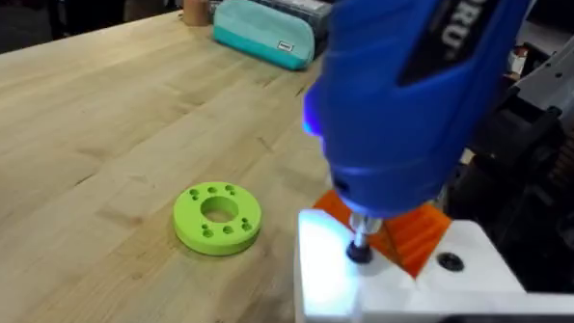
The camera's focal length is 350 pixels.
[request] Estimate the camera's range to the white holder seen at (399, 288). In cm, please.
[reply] around 9 centimetres
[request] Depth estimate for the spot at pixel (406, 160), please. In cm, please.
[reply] around 8 centimetres
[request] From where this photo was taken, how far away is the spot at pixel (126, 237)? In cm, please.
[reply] around 32 centimetres
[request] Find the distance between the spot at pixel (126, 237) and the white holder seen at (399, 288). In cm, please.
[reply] around 29 centimetres
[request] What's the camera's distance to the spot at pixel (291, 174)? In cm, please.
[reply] around 44 centimetres
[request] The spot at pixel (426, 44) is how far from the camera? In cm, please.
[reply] around 7 centimetres
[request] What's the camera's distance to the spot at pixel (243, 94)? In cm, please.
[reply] around 58 centimetres
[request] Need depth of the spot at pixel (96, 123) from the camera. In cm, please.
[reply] around 44 centimetres
